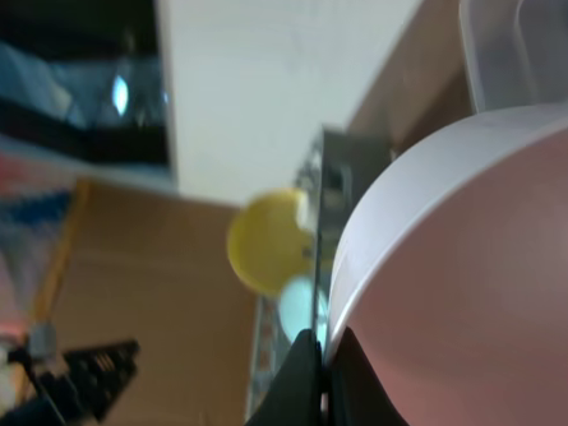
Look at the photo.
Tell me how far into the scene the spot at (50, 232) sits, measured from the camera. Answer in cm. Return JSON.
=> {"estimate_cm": 115.8}
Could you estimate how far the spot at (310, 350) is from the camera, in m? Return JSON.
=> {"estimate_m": 0.084}
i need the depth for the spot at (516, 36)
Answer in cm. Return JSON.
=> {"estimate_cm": 22.1}
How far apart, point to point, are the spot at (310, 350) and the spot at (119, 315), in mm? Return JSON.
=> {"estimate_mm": 1153}
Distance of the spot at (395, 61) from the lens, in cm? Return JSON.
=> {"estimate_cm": 61.6}
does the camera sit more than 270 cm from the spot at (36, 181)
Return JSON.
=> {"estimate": false}
